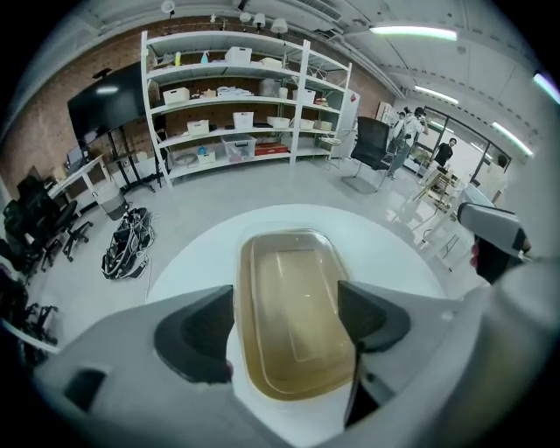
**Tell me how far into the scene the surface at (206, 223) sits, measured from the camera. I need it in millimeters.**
1106mm

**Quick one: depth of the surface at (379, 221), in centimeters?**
133.8cm

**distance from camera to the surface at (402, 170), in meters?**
3.382m

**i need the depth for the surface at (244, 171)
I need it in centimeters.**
185.4cm

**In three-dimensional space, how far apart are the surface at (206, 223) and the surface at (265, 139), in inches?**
77.9in

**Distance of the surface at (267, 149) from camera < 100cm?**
No

